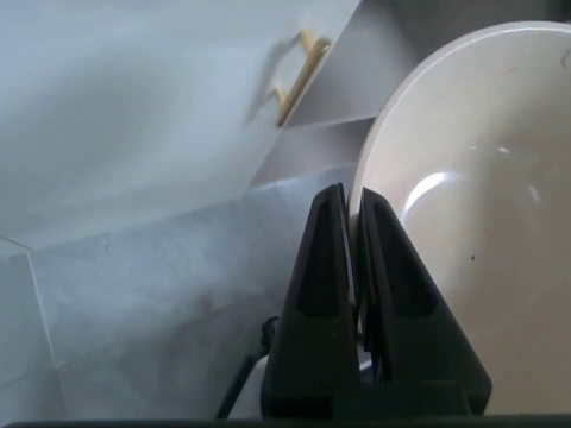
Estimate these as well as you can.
Between the point at (270, 46) and the point at (446, 207), the greater distance from the camera belongs to the point at (270, 46).
The z-distance from the camera to the point at (20, 300) is 27 inches.
Measured point to point, the point at (179, 272) and the point at (270, 46) are 27 inches apart.
From where the picture was taken, the point at (292, 167) is about 34 inches away.
Measured from the camera, the deep cream bowl at (538, 226) is 6 inches away.
The point at (218, 140) is at a depth of 17 inches.
The point at (179, 272) lies at roughly 35 inches from the camera.
